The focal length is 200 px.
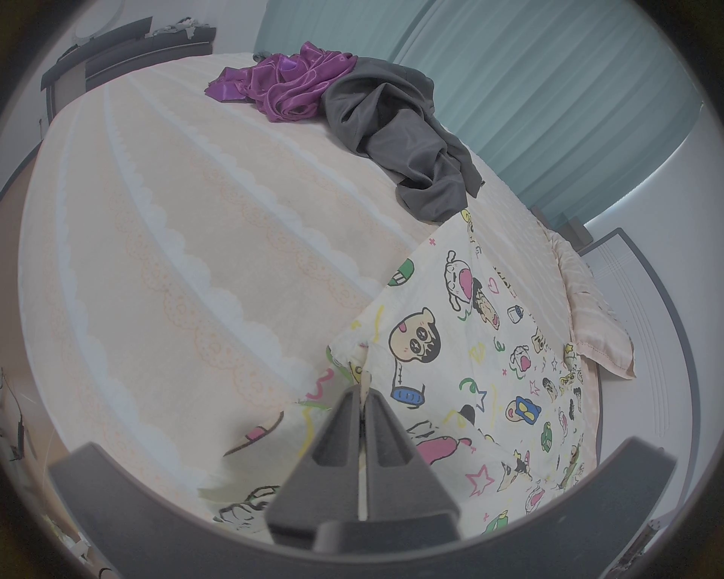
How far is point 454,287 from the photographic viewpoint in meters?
0.165

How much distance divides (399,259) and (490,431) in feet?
0.575

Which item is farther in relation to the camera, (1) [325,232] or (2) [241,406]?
(1) [325,232]

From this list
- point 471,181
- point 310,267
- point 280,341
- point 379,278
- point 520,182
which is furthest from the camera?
point 520,182

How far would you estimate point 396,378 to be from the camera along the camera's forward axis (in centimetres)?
10.5

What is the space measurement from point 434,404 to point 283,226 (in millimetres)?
154

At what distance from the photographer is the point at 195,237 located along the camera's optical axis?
0.100 metres

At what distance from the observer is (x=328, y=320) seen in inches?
4.66

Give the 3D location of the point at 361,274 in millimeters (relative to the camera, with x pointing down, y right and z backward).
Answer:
(-11, 0, -143)

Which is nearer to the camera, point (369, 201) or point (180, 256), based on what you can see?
point (180, 256)

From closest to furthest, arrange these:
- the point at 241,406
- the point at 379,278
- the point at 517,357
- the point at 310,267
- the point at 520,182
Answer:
the point at 241,406 < the point at 310,267 < the point at 379,278 < the point at 517,357 < the point at 520,182

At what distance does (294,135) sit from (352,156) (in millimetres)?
77

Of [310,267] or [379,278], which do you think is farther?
[379,278]

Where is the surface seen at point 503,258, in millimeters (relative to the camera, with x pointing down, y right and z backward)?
(-53, 243, -285)

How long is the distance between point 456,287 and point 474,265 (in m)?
0.075

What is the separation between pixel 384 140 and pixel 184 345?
0.286m

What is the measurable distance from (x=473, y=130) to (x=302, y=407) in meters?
1.583

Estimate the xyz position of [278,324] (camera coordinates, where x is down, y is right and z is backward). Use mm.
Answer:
(19, -46, -104)

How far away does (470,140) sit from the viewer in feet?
3.257

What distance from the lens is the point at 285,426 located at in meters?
0.075

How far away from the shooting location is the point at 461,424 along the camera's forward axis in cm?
9.5

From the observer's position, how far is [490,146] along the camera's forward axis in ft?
3.121

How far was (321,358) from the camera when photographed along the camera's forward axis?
106 millimetres
